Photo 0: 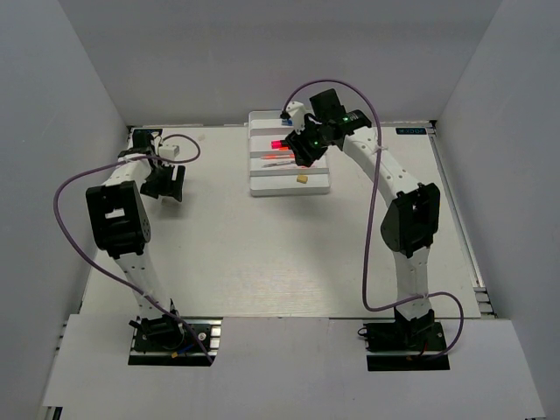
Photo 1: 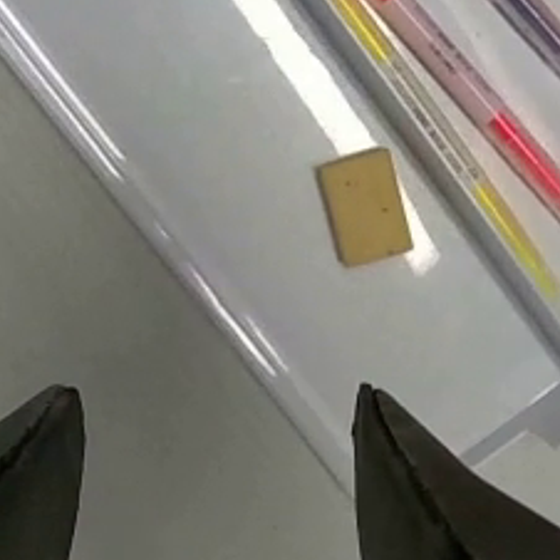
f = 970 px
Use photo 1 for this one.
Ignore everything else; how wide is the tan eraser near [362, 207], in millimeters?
about 23 millimetres

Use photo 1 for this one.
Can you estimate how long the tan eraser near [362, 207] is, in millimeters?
about 34 millimetres

